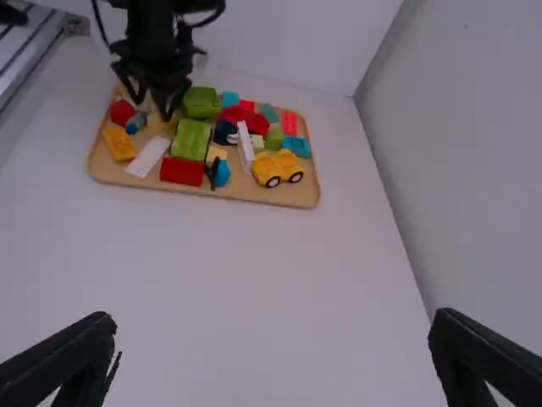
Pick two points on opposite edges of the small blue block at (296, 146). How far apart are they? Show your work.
Real span: about 5.6 cm
Edge pixels: (282, 144), (310, 149)
Apparent span = sqrt((310 - 282)^2 + (149 - 144)^2) = 28 px
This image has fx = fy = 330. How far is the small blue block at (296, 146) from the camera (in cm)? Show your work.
Distance from the camera = focal length * real span / apparent span = 330 * 5.6 / 28 = 66.0 cm
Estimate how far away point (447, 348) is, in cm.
8.7
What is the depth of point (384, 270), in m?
0.539
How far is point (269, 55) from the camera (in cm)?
76.0
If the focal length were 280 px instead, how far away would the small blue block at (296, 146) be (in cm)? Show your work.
Distance from the camera = focal length * real span / apparent span = 280 * 5.6 / 28 = 56.0 cm
